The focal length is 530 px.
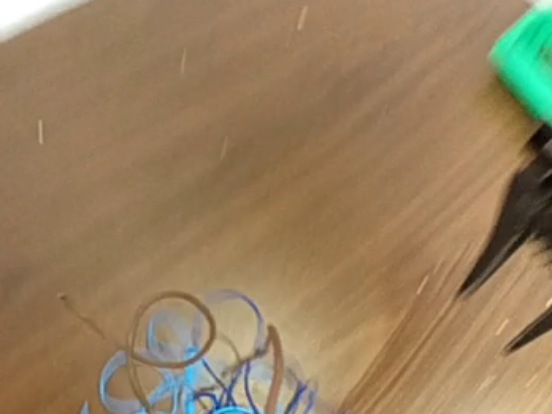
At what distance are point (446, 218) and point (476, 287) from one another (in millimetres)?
169

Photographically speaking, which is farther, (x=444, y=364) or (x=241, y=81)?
(x=241, y=81)

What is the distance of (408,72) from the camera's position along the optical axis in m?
0.522

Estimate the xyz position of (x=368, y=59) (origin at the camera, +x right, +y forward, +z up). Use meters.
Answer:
(0.094, 0.520, 0.148)

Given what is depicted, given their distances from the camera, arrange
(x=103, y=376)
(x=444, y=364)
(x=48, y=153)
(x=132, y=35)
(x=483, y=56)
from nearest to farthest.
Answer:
(x=103, y=376) → (x=444, y=364) → (x=48, y=153) → (x=132, y=35) → (x=483, y=56)

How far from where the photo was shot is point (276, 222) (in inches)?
16.33

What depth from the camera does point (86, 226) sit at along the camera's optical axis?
0.387 meters

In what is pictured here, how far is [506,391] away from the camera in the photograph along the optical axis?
37.3 centimetres

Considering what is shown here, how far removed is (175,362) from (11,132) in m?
0.239

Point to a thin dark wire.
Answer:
[275, 375]

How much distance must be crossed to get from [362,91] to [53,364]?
0.359m

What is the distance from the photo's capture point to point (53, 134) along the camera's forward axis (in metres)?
0.420

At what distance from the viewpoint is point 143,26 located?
496 millimetres

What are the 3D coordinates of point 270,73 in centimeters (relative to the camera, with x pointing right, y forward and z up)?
(-0.5, 49.0, 12.5)

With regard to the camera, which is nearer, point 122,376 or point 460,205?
point 122,376

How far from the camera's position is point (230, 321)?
0.371m

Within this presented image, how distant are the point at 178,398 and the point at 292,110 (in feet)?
0.869

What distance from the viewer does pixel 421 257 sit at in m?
0.419
